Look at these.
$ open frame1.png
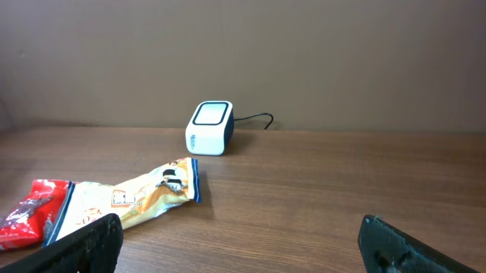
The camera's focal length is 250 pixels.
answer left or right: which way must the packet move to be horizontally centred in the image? right
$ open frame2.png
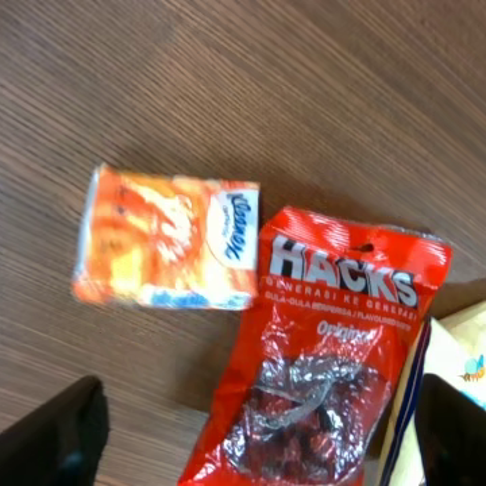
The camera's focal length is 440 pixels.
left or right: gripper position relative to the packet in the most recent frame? left
